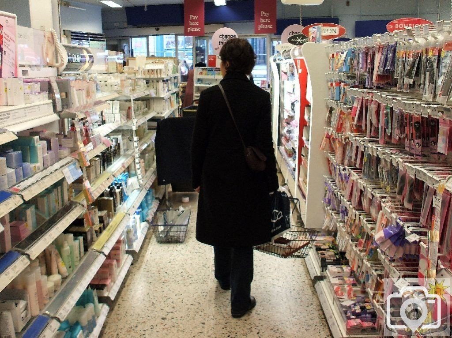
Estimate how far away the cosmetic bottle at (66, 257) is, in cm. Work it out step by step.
Endpoints: (65, 241), (68, 273)
Actual size: about 21.3 cm
Size in pixels = sqrt((68 - 65)^2 + (273 - 241)^2) = 32 px
Focal length: about 430 px
Depth = focal length * actual size / size in pixels = 430 * 21.3 / 32 = 286.2 cm
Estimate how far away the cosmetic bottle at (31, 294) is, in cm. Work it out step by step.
Endpoints: (29, 273), (35, 315)
Actual size: about 23.0 cm
Size in pixels = sqrt((35 - 29)^2 + (315 - 273)^2) = 42 px
Depth = focal length * actual size / size in pixels = 430 * 23.0 / 42 = 235.5 cm
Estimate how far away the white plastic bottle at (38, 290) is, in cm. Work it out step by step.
Endpoints: (35, 266), (42, 309)
Actual size: about 24.0 cm
Size in pixels = sqrt((42 - 35)^2 + (309 - 266)^2) = 44 px
Depth = focal length * actual size / size in pixels = 430 * 24.0 / 44 = 234.5 cm
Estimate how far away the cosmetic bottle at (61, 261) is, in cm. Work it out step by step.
Endpoints: (55, 245), (67, 276)
Actual size: about 21.0 cm
Size in pixels = sqrt((67 - 55)^2 + (276 - 245)^2) = 33 px
Depth = focal length * actual size / size in pixels = 430 * 21.0 / 33 = 273.6 cm
